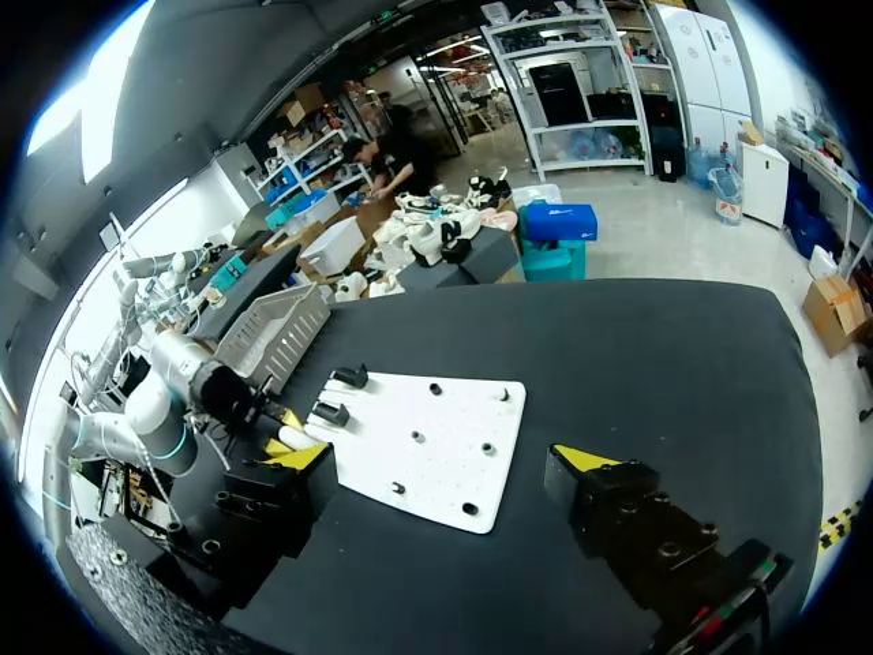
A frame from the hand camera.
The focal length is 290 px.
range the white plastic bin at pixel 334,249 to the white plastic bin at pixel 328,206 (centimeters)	110.5
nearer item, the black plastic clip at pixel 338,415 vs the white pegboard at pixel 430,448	white pegboard
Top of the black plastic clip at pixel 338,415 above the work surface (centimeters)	4.0
